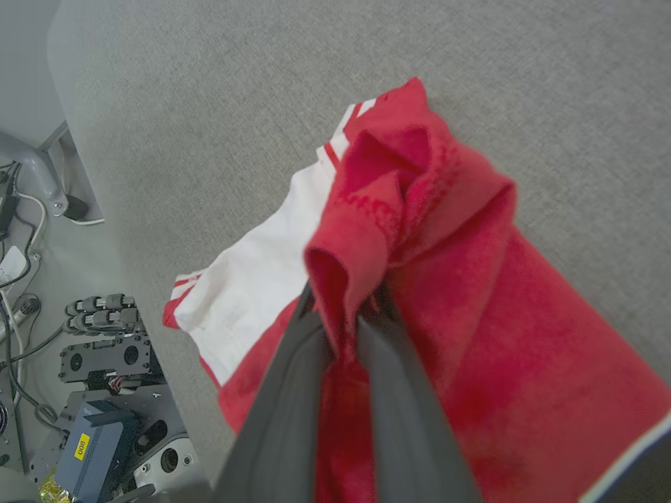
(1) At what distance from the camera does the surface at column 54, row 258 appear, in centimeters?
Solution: around 81.8 centimeters
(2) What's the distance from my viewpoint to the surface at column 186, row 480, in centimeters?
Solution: around 41.6 centimeters
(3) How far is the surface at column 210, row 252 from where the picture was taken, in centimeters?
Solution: around 20.8 centimeters
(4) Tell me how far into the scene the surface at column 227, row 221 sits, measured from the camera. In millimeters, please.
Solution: around 207 millimeters
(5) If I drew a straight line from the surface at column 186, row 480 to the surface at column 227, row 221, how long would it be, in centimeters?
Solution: around 38.4 centimeters
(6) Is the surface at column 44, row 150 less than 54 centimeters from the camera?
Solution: nope
